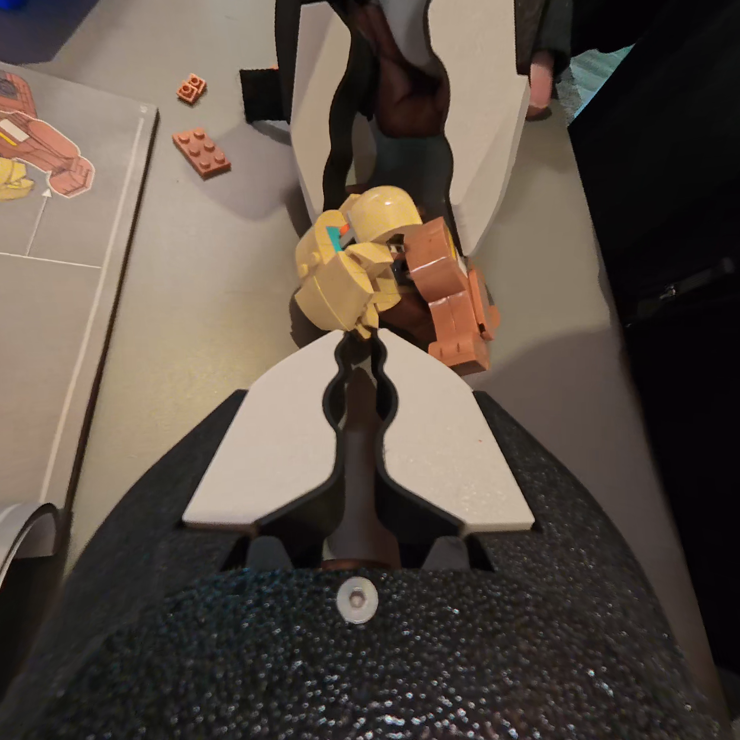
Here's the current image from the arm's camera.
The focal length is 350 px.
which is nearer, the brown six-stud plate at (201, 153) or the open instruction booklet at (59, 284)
the open instruction booklet
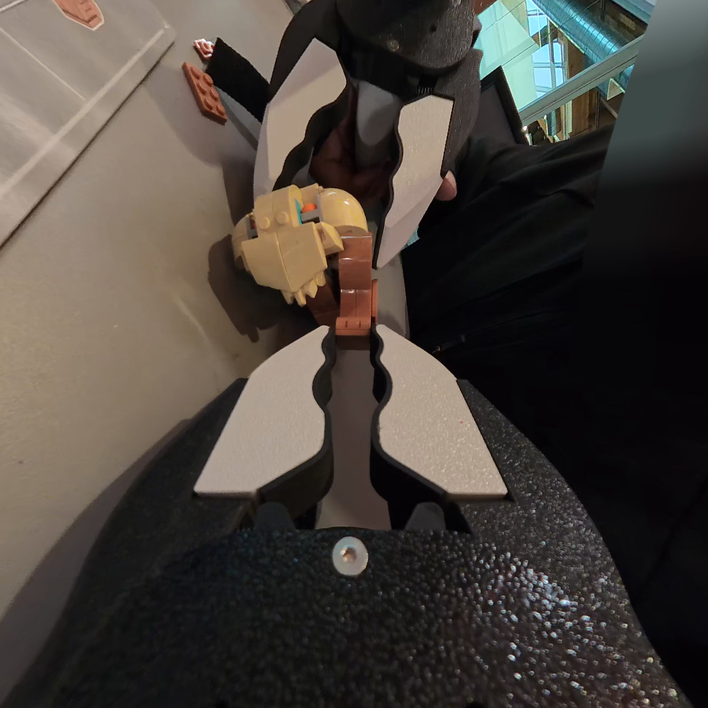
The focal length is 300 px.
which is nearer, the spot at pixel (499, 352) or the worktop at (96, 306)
the worktop at (96, 306)
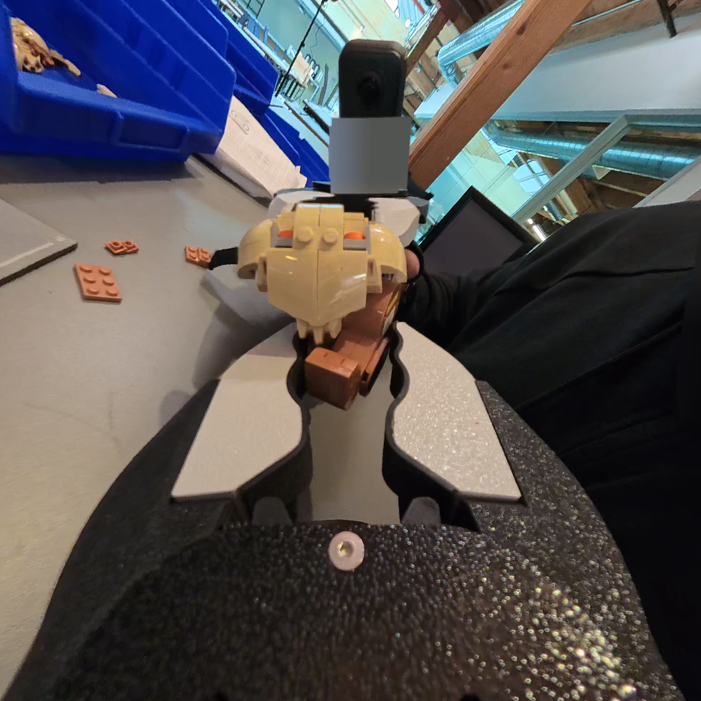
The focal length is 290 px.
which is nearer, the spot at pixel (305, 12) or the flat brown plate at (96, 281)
the flat brown plate at (96, 281)
